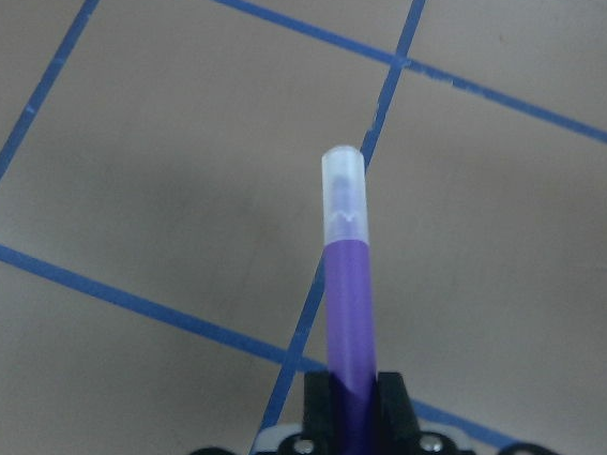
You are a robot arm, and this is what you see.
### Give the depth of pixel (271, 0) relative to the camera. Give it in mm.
~397 mm

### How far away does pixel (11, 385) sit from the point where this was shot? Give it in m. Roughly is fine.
~0.32 m

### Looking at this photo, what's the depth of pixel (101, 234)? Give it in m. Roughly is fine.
~0.35 m

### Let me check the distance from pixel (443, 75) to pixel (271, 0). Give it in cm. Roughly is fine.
~15 cm

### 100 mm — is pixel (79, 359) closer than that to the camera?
no

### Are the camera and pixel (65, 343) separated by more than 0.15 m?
yes

